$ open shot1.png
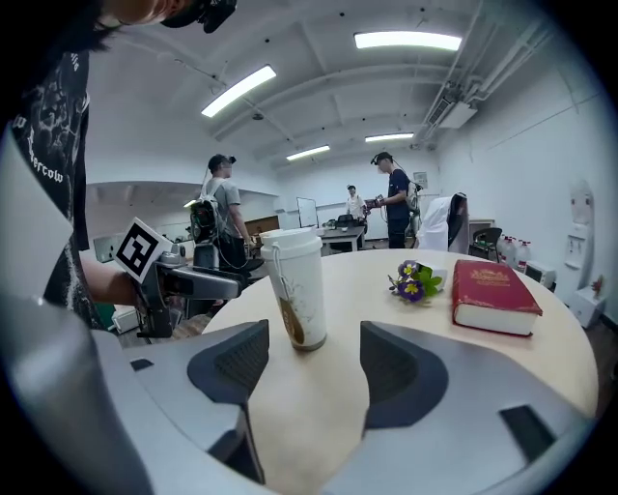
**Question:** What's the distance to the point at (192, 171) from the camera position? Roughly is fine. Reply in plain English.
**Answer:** I'd say 243 cm.

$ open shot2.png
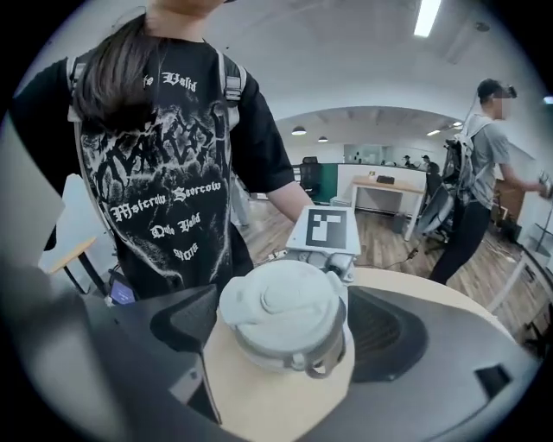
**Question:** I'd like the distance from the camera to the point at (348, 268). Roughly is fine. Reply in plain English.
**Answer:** It's 15 cm away.

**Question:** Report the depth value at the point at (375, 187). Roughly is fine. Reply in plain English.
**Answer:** Approximately 153 cm.

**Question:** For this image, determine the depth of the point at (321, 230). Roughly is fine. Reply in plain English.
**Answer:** Somewhere near 17 cm.

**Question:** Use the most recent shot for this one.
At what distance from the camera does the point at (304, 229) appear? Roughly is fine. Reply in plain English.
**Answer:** 18 cm or so.

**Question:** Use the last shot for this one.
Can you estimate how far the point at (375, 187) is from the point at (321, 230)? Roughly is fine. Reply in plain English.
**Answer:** Roughly 192 cm in a straight line.

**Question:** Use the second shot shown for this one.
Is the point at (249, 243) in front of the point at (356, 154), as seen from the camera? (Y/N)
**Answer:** Y.

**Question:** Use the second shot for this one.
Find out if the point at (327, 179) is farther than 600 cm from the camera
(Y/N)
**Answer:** N.

